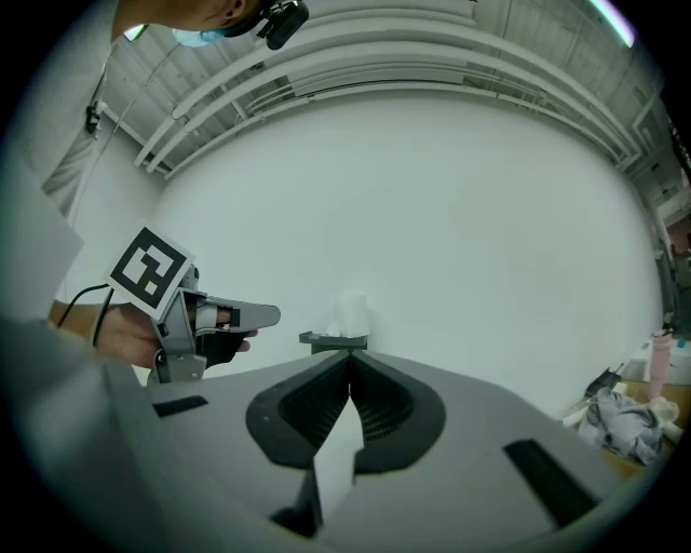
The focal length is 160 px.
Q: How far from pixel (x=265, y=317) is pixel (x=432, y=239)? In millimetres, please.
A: Around 506 millimetres, point to point.
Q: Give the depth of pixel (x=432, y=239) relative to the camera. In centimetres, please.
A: It's roughly 48.3 centimetres from the lens.
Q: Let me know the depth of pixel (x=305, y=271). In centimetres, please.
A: The depth is 53.6 centimetres.
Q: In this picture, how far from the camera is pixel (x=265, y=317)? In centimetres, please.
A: Depth: 17.1 centimetres.
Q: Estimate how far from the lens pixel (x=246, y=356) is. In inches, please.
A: 19.8 inches, roughly.
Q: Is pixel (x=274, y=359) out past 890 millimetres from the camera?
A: no
